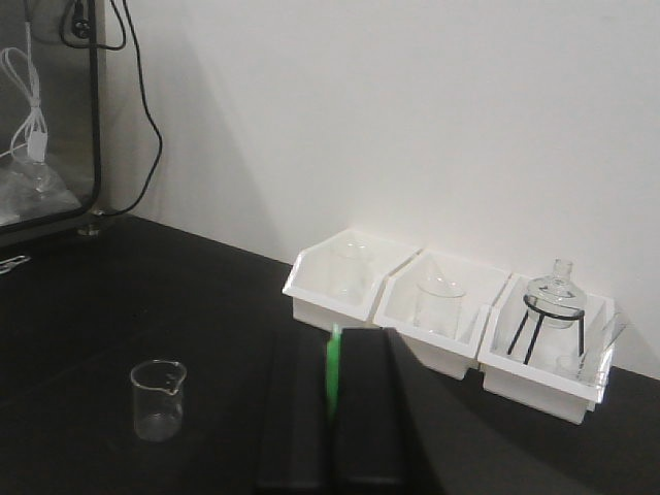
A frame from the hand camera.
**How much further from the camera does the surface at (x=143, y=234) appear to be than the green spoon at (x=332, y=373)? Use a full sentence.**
The distance from the camera to the surface at (x=143, y=234) exceeds that to the green spoon at (x=332, y=373) by 42.4 in.

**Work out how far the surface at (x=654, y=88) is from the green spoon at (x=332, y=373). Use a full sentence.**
Taking depth into account, the surface at (x=654, y=88) and the green spoon at (x=332, y=373) are 32.3 in apart.

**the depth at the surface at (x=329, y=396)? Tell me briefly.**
The depth of the surface at (x=329, y=396) is 3.7 in.

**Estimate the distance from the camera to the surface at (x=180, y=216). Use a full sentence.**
The photo places the surface at (x=180, y=216) at a depth of 48.2 in.

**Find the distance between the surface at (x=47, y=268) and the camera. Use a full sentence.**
From the viewpoint of this photo, the surface at (x=47, y=268) is 37.6 in away.

